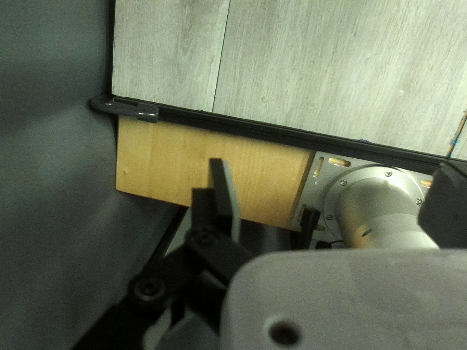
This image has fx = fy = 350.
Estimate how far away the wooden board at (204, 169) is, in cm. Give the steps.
Actual span ≈ 28.9 cm
Endpoints: (117, 150), (300, 190)
Apparent span = √((300 − 117)² + (190 − 150)²) = 187 px
Distance from the camera = focal length × actual span ÷ apparent span = 350 × 28.9 ÷ 187 = 54.1 cm
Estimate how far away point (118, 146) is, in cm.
56.4
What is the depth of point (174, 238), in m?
0.746
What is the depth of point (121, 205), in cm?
61.9
